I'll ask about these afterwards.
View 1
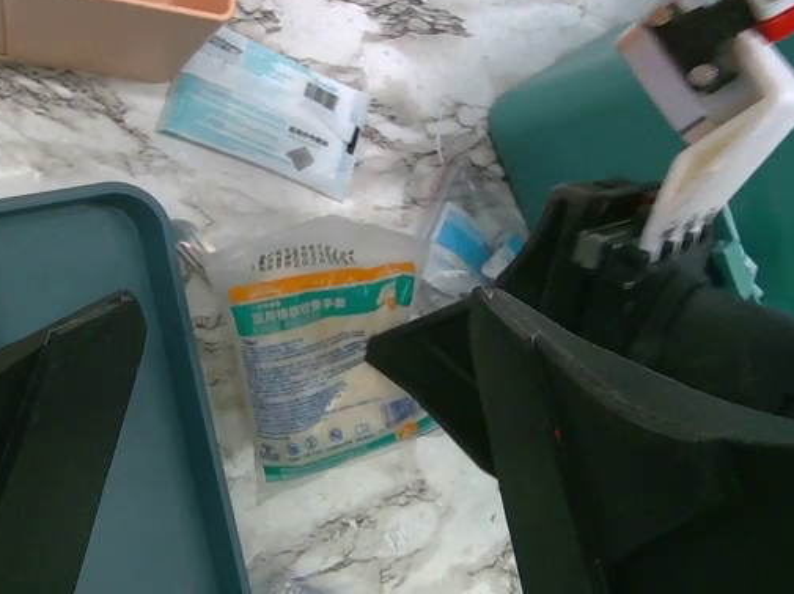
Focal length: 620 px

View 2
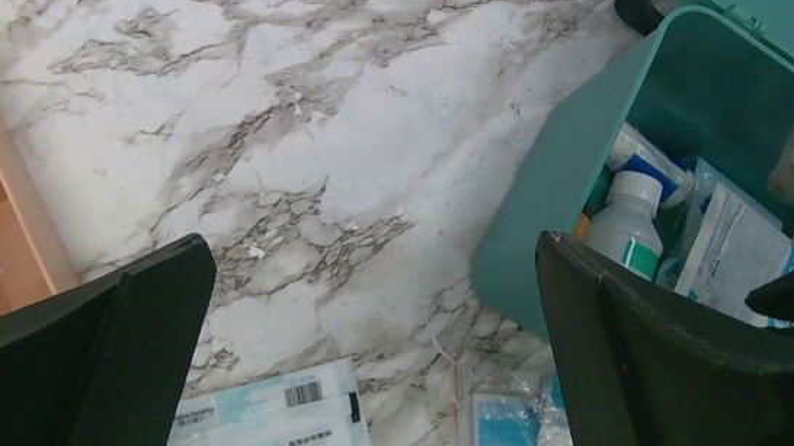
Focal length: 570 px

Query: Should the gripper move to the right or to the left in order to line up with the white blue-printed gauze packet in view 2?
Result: left
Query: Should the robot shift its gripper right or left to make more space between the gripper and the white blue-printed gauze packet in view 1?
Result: right
